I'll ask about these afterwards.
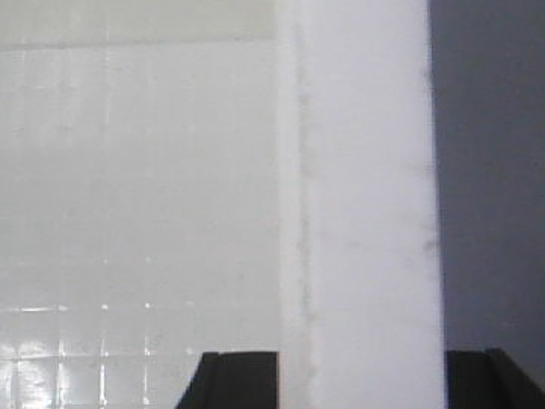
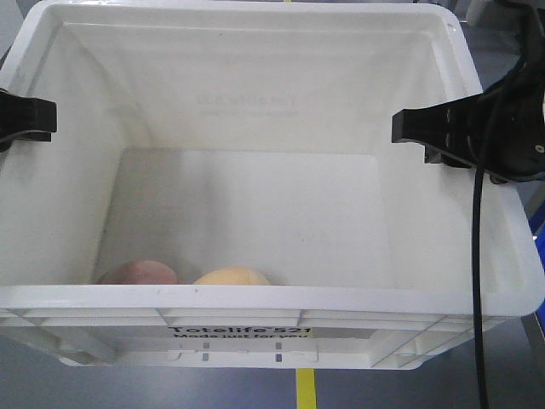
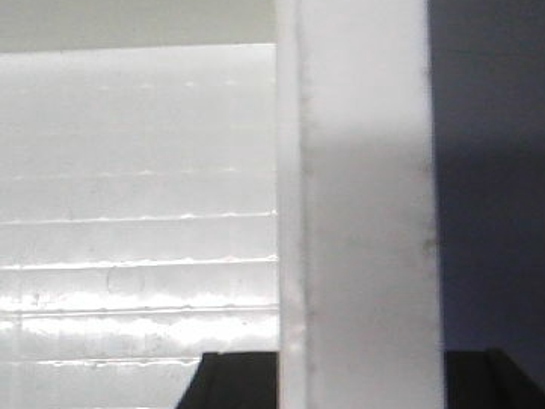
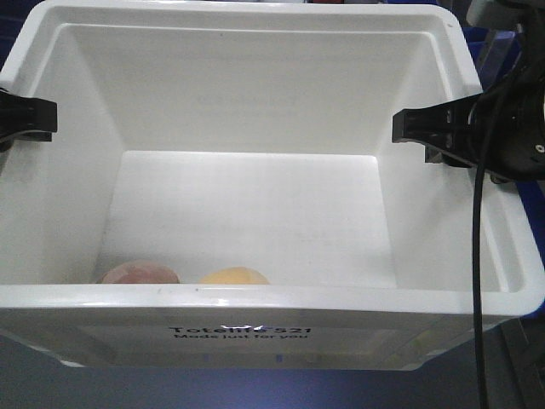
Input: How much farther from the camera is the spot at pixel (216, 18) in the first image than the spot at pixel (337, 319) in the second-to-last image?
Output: 23cm
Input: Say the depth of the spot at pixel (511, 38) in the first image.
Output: 114cm
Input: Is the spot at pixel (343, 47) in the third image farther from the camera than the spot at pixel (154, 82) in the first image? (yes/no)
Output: no
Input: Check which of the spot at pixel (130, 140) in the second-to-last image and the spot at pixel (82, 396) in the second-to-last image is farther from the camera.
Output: the spot at pixel (130, 140) in the second-to-last image
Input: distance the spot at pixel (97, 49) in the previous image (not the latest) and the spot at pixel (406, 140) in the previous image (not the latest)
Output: 47cm
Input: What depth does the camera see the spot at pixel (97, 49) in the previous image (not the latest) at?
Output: 52cm
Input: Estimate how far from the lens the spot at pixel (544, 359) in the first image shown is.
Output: 115cm
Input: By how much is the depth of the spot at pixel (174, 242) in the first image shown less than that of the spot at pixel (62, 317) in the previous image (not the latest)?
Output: 13cm
